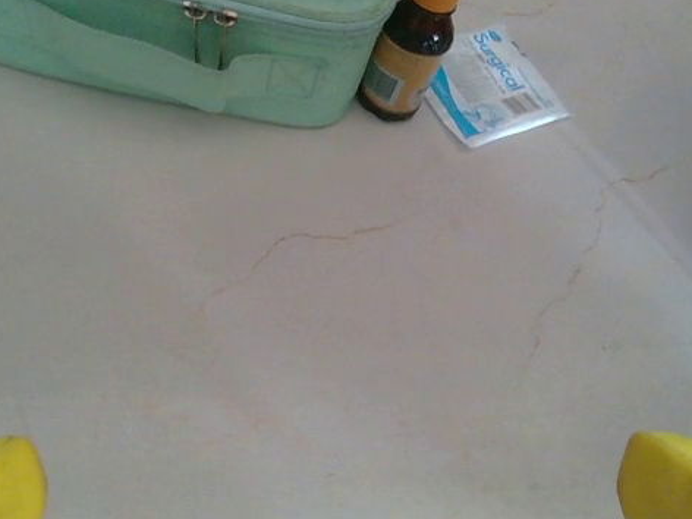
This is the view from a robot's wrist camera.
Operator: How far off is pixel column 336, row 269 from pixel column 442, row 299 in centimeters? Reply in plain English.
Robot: Straight-line distance, pixel column 442, row 299 to pixel column 336, row 269: 6.3 cm.
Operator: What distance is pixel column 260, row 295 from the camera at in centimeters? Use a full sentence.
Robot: From where the picture was taken, pixel column 260, row 295 is about 30.8 cm away.
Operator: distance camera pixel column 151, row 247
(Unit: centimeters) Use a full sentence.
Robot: The z-distance from the camera to pixel column 151, row 247 is 30.5 cm.
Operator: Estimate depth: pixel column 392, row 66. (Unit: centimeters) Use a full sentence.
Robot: From the lens, pixel column 392, row 66 is about 34.8 cm away.
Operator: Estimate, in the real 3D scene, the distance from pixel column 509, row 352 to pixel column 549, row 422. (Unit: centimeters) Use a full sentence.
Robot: A string stretched from pixel column 509, row 352 to pixel column 549, row 422 would measure 4.2 cm.
